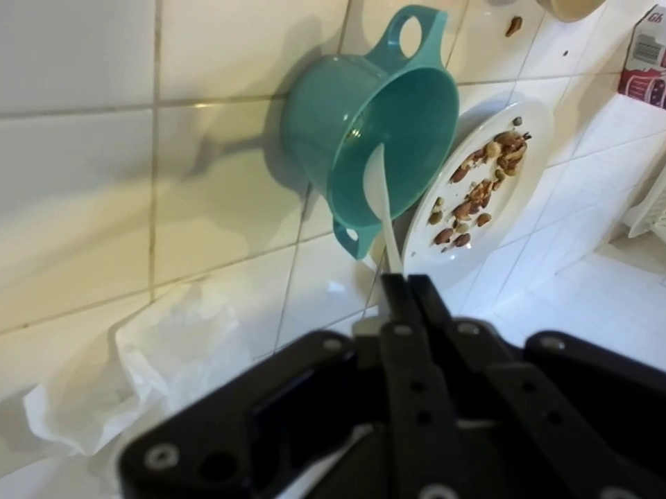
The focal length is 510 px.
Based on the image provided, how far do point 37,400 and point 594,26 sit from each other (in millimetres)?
553

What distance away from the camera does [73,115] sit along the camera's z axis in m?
0.21

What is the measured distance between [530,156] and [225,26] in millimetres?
372

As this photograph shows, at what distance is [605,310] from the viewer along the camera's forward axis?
2.949ft

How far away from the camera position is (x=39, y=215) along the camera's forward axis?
0.23 meters

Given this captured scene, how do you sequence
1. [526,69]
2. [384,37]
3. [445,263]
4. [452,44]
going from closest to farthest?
[384,37] < [452,44] < [526,69] < [445,263]

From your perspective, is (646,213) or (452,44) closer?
(452,44)

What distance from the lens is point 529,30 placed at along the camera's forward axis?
0.42 m

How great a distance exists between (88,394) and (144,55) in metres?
0.21

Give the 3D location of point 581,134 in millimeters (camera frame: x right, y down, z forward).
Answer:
(306, -142, 638)

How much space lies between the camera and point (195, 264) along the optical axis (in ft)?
1.03

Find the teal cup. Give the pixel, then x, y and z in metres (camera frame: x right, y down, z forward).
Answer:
[314, 131], at (-0.010, -0.061, 0.260)

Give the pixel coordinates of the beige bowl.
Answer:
[571, 7]

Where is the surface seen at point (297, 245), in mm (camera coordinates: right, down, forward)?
(-26, -3, 373)

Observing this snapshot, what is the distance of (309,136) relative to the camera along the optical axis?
10.45 inches

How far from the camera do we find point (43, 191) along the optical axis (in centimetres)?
22.3

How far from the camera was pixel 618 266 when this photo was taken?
1.04 meters

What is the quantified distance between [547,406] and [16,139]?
0.703ft

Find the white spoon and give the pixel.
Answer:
(379, 194)

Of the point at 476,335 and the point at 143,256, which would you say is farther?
the point at 143,256
